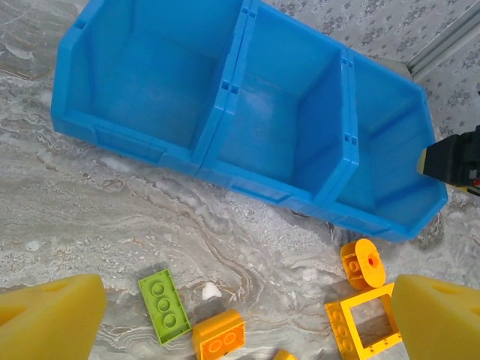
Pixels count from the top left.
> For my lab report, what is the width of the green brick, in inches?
The green brick measures 1.2 inches across.
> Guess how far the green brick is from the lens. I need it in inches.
The green brick sits 11.4 inches from the camera.
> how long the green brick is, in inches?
From one end to the other, the green brick is roughly 2.5 inches.
